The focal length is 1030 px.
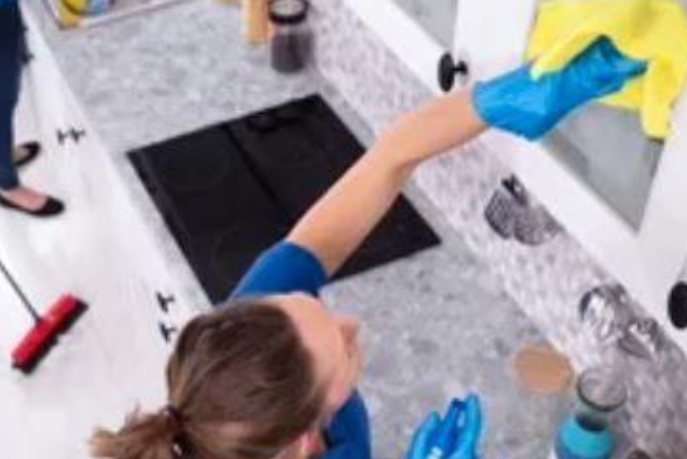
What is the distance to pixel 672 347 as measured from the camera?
5.52 feet

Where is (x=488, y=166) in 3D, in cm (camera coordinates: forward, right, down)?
(198, 26, -12)

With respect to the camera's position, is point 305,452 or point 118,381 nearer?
point 305,452

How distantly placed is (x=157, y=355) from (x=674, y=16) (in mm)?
1924

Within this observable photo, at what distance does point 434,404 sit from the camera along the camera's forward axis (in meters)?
1.88

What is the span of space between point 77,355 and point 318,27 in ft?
3.96

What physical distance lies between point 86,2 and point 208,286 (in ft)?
3.97

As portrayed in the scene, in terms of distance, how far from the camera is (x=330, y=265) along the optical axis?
157cm

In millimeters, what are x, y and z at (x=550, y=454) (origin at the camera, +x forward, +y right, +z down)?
(1773, 332, 368)

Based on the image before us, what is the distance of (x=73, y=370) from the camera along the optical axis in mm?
2932

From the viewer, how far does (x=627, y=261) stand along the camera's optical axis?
1192mm

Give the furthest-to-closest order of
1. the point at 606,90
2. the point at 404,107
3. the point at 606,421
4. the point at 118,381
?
the point at 118,381 → the point at 404,107 → the point at 606,421 → the point at 606,90

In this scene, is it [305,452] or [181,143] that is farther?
[181,143]

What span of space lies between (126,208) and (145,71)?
1.46 feet

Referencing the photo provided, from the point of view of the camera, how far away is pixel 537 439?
6.02ft

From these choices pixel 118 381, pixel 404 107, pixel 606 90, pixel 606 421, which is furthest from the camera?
pixel 118 381

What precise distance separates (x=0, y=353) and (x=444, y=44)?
2.00 meters

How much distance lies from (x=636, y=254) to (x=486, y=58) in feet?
1.01

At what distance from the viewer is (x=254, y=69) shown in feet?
8.55

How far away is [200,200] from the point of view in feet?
7.22

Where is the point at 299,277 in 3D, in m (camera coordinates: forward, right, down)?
(1.50, -0.07, 0.07)

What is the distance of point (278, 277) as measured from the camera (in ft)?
4.88

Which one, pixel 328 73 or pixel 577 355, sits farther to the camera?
pixel 328 73
